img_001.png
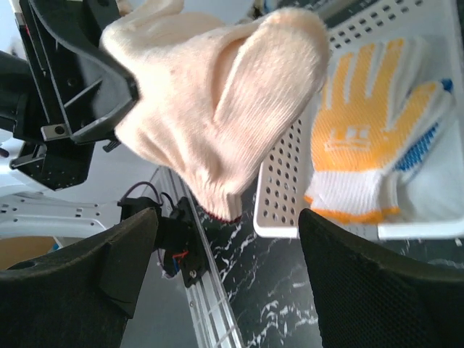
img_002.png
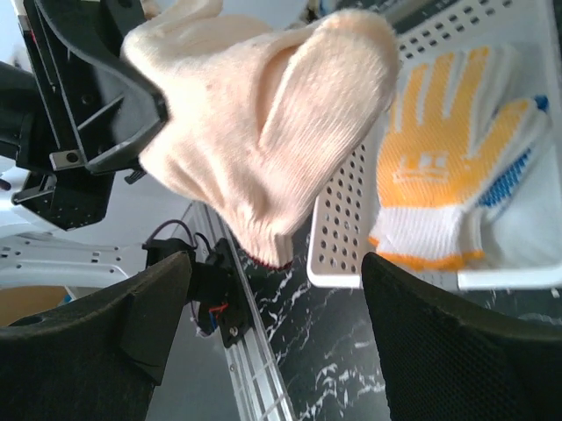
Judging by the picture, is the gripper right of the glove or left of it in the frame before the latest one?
left
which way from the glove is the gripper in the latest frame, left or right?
left
